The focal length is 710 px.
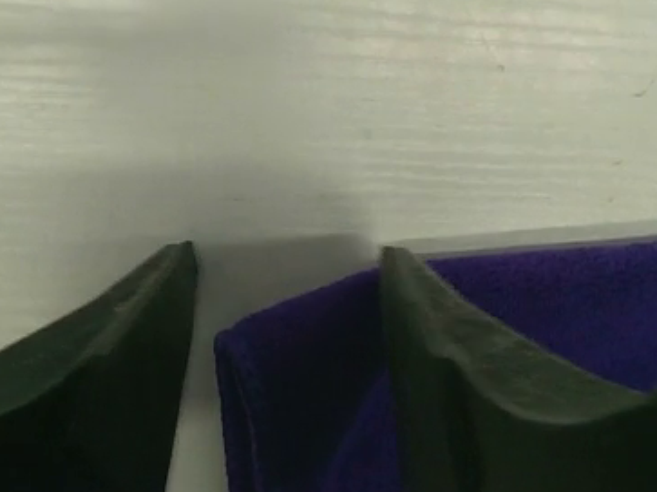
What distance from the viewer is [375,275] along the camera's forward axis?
0.516ft

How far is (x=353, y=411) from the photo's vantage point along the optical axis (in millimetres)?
158

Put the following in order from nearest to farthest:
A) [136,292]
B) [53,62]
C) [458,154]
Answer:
[136,292] → [53,62] → [458,154]

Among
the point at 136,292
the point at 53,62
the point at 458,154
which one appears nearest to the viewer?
the point at 136,292

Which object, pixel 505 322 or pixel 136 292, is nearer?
pixel 136 292

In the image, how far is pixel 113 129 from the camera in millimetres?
140

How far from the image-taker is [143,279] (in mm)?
119

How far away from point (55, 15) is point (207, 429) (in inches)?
3.63

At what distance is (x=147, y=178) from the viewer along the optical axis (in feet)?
0.47

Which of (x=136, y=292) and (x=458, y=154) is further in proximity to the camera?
(x=458, y=154)

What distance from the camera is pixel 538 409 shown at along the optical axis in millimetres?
66

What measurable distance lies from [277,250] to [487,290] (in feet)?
0.15

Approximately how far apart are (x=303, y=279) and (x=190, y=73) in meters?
0.05

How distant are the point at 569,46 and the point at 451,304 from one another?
0.263 ft

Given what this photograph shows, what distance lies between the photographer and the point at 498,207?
0.16m

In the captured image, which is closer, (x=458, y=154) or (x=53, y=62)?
(x=53, y=62)

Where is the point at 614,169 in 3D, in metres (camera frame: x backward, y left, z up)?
(-0.164, -0.066, 0.018)

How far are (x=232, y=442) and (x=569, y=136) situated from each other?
0.330 ft

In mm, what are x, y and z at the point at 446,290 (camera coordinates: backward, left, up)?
(-114, -19, -7)

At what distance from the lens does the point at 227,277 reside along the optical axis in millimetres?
153

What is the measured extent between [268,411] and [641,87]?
0.11m

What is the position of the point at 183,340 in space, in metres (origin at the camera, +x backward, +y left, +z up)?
(-0.138, 0.028, -0.018)

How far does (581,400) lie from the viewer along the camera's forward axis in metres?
0.07
